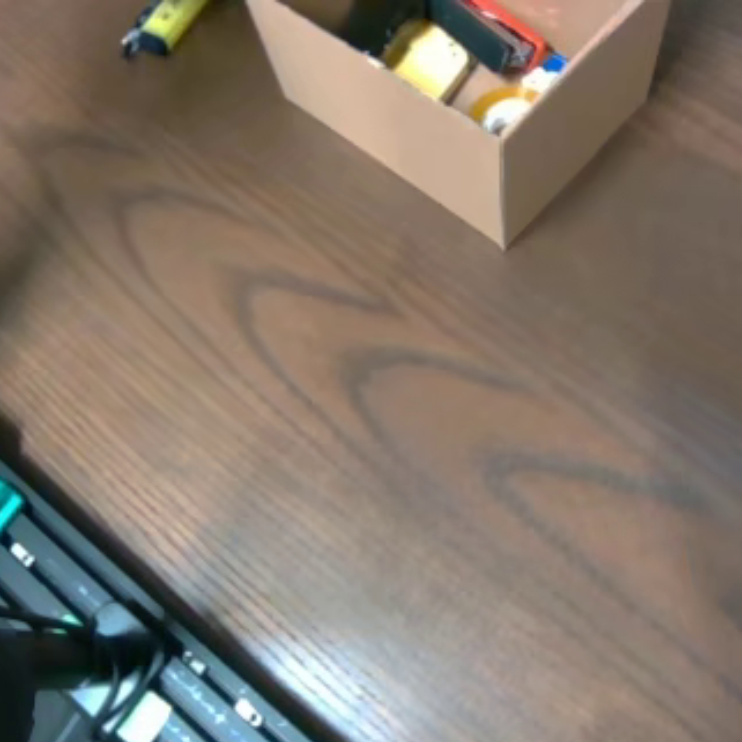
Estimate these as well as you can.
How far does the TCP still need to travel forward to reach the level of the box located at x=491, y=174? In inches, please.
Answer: 13.0 in.
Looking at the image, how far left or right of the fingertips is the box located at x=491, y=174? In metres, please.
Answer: 0.055 m to the right.
